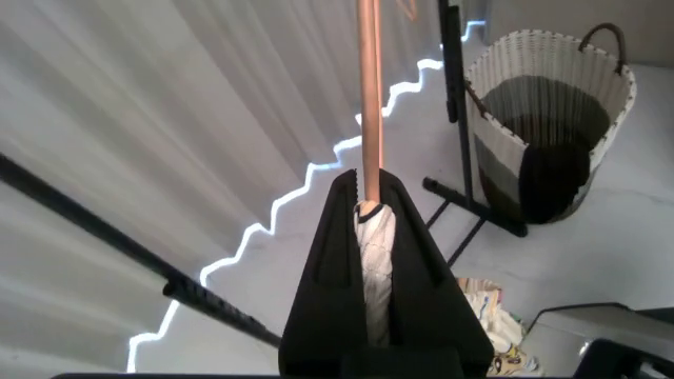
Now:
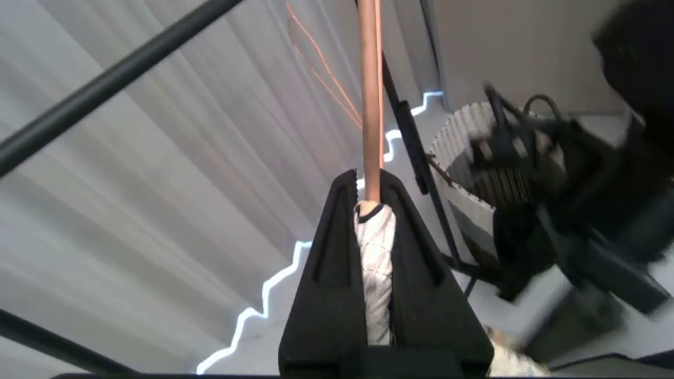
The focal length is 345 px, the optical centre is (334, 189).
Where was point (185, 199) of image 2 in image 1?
[200, 100]
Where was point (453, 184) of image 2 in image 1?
[486, 115]
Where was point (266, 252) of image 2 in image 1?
[280, 170]
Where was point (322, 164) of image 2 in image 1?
[345, 85]
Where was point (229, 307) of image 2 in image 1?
[237, 220]
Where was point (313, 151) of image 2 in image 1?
[337, 68]
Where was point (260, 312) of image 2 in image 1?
[267, 228]
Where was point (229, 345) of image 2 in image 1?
[233, 255]
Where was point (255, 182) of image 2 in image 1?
[273, 93]
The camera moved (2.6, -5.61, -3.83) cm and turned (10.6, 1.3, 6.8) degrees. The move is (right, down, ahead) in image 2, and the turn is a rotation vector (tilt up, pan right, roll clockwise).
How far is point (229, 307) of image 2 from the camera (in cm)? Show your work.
In image 1: (237, 220)
Lens distortion: small
With the camera's turn undone = (237, 220) rotated by (-10.6, -1.3, -6.8) degrees = (233, 299)
Disparity in y = 299 − 307 = -8 px, too small to triangulate
Depth ≈ 133.2 cm
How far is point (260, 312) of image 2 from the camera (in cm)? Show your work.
In image 1: (267, 228)
Lens distortion: small
With the camera's turn undone = (267, 228) rotated by (-10.6, -1.3, -6.8) degrees = (265, 304)
Disparity in y = 304 − 312 = -8 px, too small to triangulate
Depth ≈ 152.6 cm
